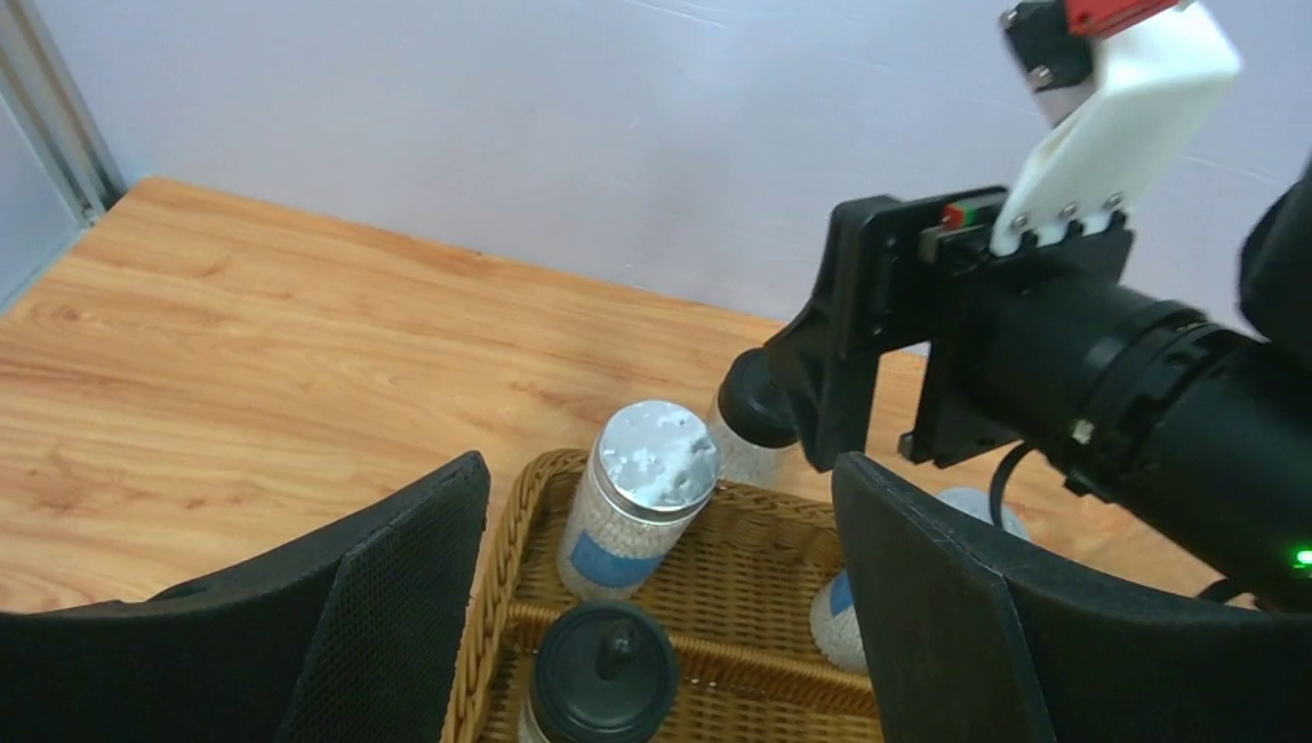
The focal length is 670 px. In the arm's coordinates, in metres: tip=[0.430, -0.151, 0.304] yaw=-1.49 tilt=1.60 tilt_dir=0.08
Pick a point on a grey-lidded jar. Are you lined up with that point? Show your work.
Grey-lidded jar: at (658, 457)
Where the gripper would land if it went straight down: (575, 688)
Error right in the image ≈ 0.022 m
Error up in the image ≈ 0.087 m
Image right, in the arm's axes = (cos(yaw), sin(yaw)) = (cos(-1.49), sin(-1.49)) = (0.081, -0.997)
Image up, in the arm's axes = (-sin(yaw), cos(yaw)) = (0.997, 0.081)
Move = error right × image right + error up × image up = 0.022 × (0.081, -0.997) + 0.087 × (0.997, 0.081) = (0.089, -0.015) m
Target = tip + move = (0.430, -0.151) + (0.089, -0.015) = (0.519, -0.166) m
Distance to move = √(0.089² + (-0.015)²) = 0.090 m
Lined up (within 0.02 m)? 0.090 ≥ 0.02, so no
